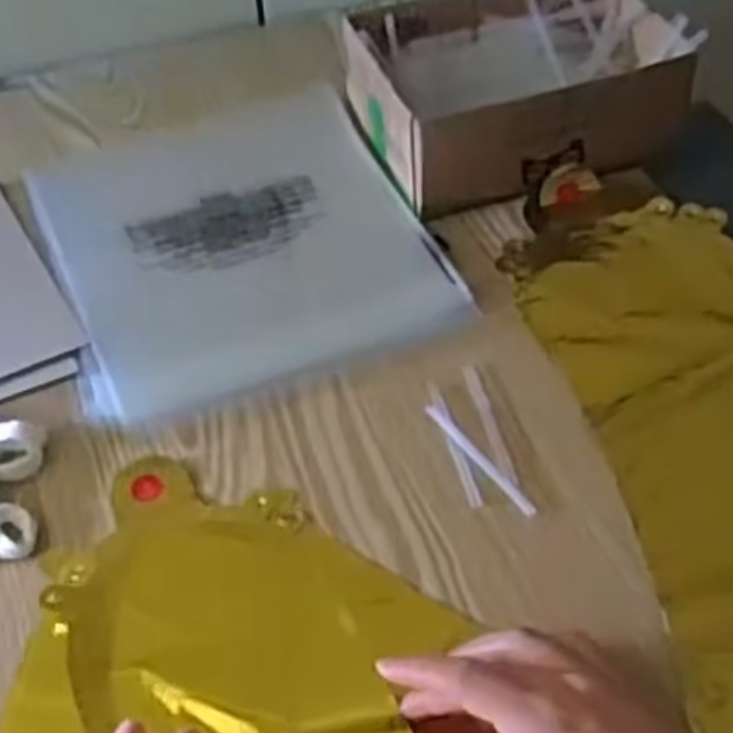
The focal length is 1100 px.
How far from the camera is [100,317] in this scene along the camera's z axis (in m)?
0.62

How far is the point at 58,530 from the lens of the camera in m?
0.53

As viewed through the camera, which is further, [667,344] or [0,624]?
[667,344]

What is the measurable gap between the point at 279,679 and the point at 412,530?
0.325ft

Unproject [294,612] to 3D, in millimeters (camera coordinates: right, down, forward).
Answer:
(-32, 110, 487)

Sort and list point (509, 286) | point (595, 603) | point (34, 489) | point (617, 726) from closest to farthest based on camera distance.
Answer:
1. point (617, 726)
2. point (595, 603)
3. point (34, 489)
4. point (509, 286)

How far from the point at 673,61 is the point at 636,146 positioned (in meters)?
0.05

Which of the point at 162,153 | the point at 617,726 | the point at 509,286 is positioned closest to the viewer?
the point at 617,726

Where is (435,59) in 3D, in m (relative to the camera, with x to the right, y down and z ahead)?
(0.046, -0.200, 0.734)

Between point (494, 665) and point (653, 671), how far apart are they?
87mm

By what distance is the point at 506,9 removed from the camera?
72.5 cm

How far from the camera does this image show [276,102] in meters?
0.77

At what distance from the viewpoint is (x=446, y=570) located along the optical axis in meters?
0.51

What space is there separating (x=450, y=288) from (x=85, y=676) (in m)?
0.29

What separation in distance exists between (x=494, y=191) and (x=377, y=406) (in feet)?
0.60

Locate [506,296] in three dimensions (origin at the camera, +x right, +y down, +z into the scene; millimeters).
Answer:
(79, -39, 622)

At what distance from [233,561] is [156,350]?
0.481ft

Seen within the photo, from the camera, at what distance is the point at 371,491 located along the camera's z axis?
0.54m

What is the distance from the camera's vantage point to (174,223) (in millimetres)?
676

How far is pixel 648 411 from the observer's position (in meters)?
0.56

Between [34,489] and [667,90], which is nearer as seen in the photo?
[34,489]

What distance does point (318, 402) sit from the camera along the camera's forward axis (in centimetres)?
58.0

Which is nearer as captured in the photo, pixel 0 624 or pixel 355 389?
pixel 0 624
